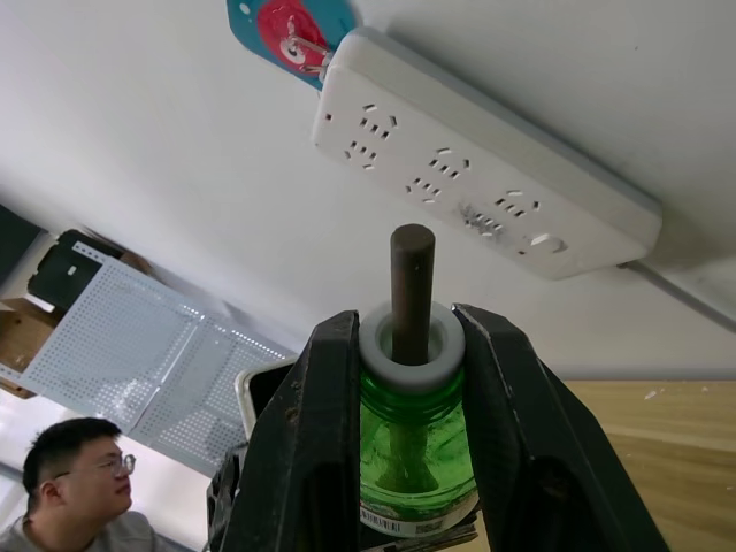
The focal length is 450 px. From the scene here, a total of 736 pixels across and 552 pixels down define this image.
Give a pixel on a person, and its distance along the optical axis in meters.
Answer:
(69,482), 0.930 meters

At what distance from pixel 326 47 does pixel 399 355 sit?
0.214 m

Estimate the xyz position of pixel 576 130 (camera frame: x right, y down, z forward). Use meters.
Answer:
(0.107, -0.076, 0.227)

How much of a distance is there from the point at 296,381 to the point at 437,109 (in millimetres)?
173

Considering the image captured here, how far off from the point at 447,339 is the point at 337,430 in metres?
0.032

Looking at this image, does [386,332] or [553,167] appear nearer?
[386,332]

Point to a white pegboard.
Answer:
[139,357]

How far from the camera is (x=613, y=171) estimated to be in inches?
9.33

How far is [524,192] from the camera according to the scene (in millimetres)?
224

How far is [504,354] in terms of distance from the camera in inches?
2.96

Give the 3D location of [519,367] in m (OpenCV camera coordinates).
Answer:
(0.024, 0.014, 0.072)

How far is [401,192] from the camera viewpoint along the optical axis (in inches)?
10.74

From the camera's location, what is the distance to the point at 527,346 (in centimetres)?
7.8

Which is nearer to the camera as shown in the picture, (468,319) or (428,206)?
(468,319)

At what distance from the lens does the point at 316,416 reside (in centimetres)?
6.5

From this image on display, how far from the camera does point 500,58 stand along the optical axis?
8.34 inches

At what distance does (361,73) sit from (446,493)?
18.3 cm

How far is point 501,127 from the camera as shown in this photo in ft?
0.698
